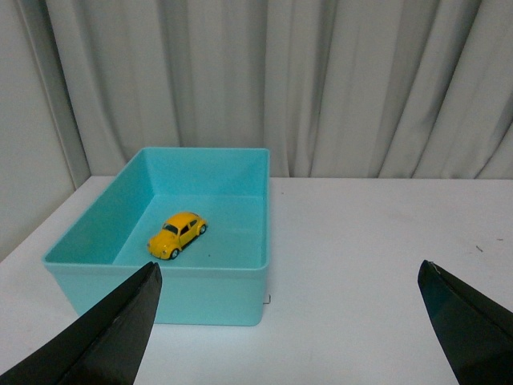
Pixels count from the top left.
To grab the toy at (184, 226), do I steer left or right?

Left

how far forward must the claw go to be level with the toy at (184, 226)
(in cm)

30.4 centimetres

